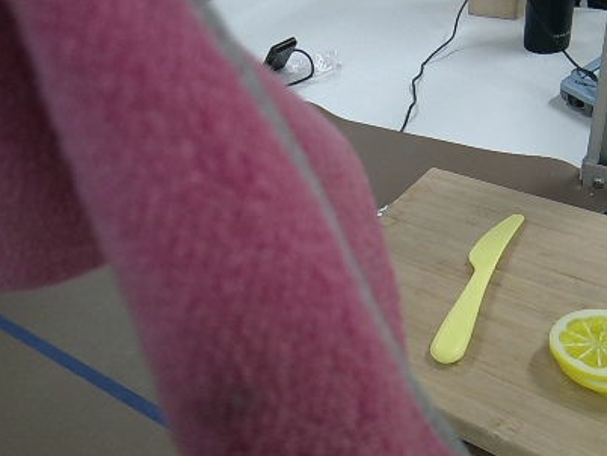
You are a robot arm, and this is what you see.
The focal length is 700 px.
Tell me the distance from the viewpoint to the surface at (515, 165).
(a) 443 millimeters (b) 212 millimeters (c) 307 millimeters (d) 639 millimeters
d
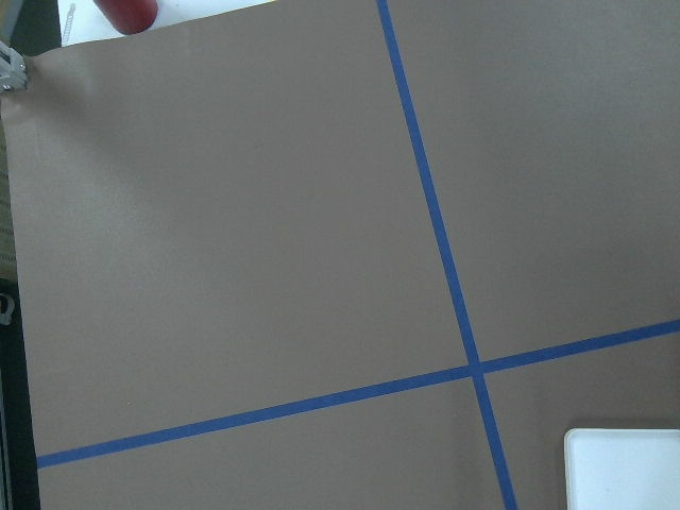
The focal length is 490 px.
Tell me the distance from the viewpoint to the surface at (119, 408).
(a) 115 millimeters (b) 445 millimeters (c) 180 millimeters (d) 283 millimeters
b
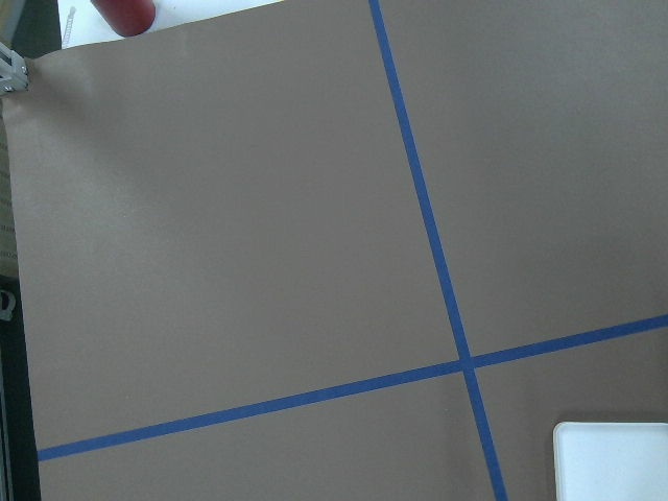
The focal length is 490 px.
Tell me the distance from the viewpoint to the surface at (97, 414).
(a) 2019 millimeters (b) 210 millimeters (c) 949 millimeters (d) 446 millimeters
d
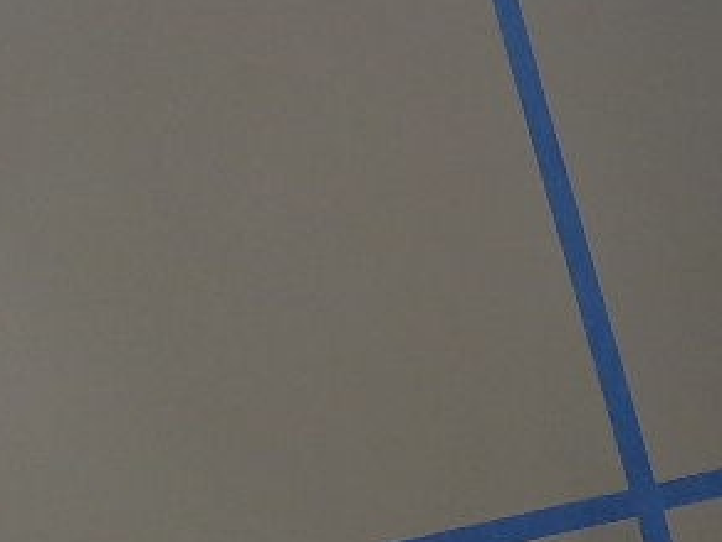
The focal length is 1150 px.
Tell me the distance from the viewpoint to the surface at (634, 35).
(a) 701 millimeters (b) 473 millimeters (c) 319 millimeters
b
